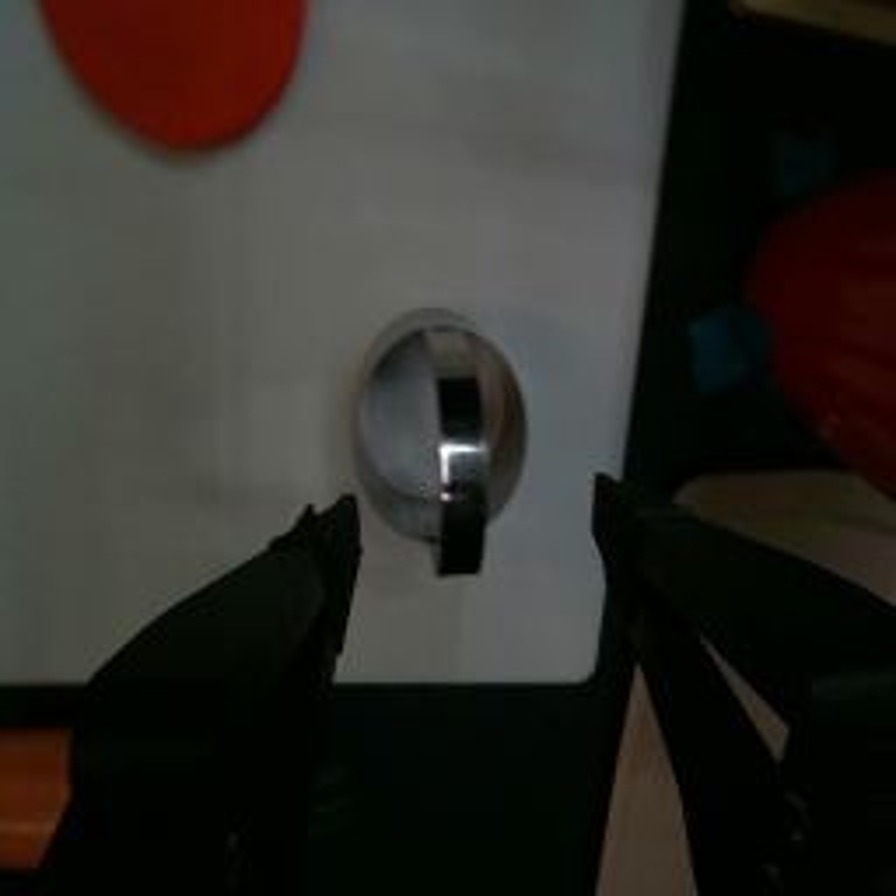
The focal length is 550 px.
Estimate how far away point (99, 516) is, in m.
0.207
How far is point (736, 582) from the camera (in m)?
0.088
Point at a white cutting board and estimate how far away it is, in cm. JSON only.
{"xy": [211, 390], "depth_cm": 20.6}
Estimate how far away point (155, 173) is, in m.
0.188
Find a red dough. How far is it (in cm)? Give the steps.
Position in the image: (176, 54)
Opposite edges: (75, 75), (288, 75)
Span in pixels = 288 - 75 = 213 px
Actual span: about 6.8 cm
Distance from the camera = focal length * actual span / span in pixels = 550 * 6.8 / 213 = 17.6 cm
